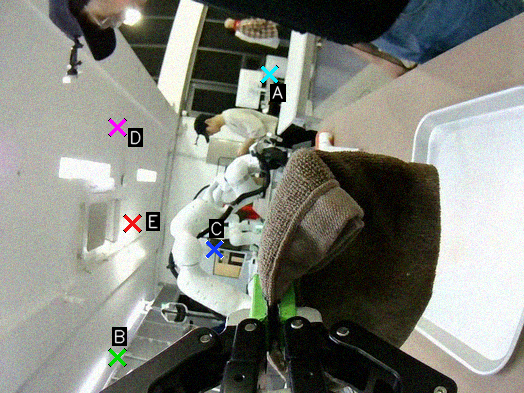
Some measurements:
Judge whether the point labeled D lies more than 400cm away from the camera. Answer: Nope.
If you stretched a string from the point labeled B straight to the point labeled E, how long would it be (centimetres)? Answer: 191
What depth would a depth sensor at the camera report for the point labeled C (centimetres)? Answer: 322
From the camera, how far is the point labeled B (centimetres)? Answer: 335
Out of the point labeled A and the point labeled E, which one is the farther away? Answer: point labeled A
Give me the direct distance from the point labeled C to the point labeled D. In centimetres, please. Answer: 182
